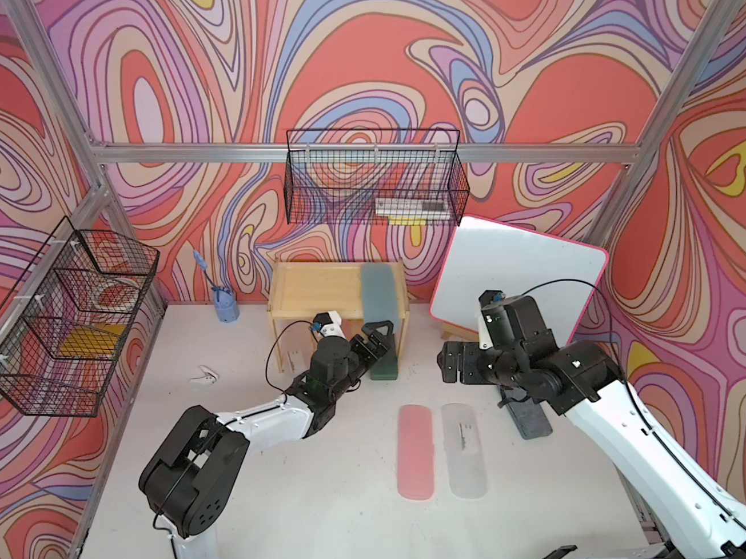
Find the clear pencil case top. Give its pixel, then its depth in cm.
(465, 459), 92.4 cm
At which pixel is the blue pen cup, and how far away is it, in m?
(226, 300), 1.130 m
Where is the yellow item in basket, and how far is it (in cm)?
(94, 342), 73.2 cm
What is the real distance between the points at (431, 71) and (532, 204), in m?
0.413
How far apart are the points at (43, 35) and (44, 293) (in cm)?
46.1
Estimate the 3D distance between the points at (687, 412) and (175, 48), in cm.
119.1
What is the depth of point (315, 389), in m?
0.724
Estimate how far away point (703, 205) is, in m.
0.769
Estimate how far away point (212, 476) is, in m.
0.483
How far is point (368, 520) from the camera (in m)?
0.846
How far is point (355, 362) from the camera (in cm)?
78.2
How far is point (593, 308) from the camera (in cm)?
111.4
